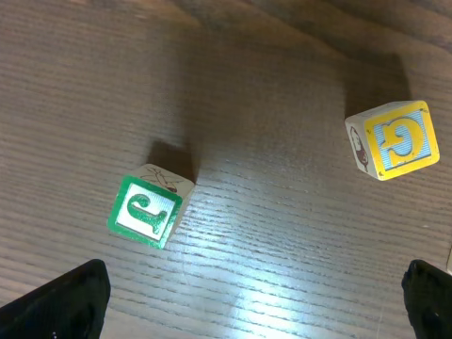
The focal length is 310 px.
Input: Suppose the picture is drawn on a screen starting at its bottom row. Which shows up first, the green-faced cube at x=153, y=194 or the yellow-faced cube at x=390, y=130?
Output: the green-faced cube
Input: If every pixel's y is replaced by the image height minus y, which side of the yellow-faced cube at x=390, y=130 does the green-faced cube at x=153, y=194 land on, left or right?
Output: left
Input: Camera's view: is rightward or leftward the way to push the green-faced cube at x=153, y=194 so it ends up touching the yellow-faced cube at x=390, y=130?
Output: rightward
